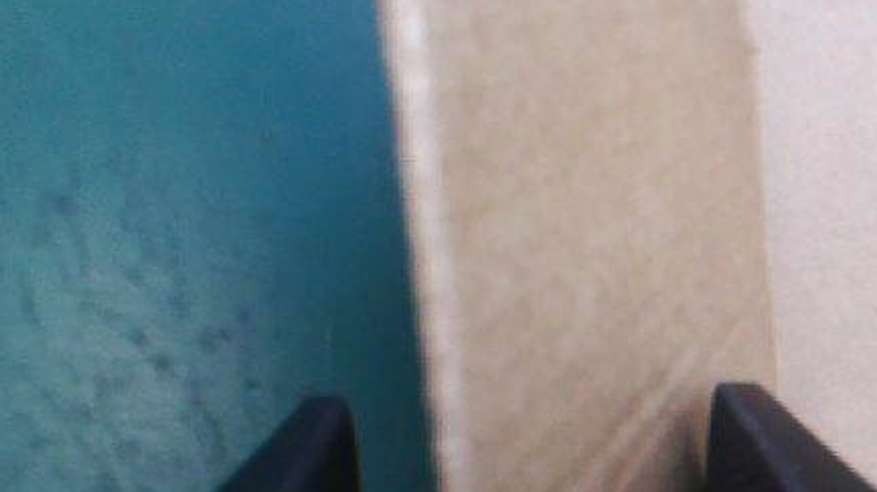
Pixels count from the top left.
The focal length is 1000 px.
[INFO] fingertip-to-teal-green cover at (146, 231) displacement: Left: 7.0 cm / up: 0.1 cm / forward: 7.0 cm
